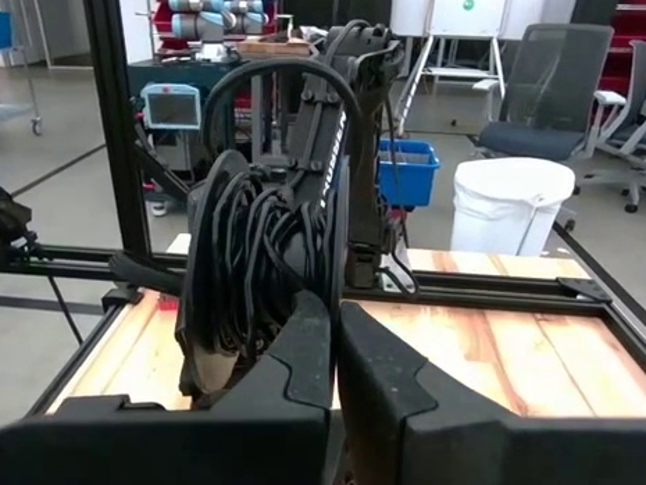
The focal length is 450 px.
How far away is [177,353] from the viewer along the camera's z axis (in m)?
0.577

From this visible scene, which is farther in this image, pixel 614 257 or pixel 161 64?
pixel 614 257

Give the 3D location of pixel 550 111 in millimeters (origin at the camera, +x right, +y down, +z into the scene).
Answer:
(1337, -772, 2740)

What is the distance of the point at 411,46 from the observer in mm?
4622

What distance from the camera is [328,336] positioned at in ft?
0.274

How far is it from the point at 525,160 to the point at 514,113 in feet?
3.988

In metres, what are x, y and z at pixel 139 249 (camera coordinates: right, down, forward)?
(-0.291, 0.011, 0.689)

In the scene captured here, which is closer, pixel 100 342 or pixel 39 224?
pixel 100 342

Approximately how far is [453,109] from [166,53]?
11.490ft

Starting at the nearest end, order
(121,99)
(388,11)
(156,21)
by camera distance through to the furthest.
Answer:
(121,99), (156,21), (388,11)

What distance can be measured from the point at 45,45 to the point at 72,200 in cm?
368.8

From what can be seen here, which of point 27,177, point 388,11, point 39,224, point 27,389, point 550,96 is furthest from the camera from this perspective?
point 388,11

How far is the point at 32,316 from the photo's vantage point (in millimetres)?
1785

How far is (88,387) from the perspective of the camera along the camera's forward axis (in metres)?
0.515

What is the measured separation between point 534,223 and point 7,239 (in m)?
1.704

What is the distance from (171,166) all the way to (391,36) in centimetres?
242.4

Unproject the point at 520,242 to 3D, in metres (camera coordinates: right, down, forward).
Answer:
(0.763, 0.000, 1.806)

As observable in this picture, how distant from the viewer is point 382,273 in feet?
2.373

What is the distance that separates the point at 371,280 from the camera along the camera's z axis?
27.74 inches

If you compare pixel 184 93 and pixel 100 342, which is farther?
pixel 184 93

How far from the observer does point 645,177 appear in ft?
11.005

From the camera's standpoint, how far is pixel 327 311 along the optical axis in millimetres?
98

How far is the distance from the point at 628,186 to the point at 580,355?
3.205 meters
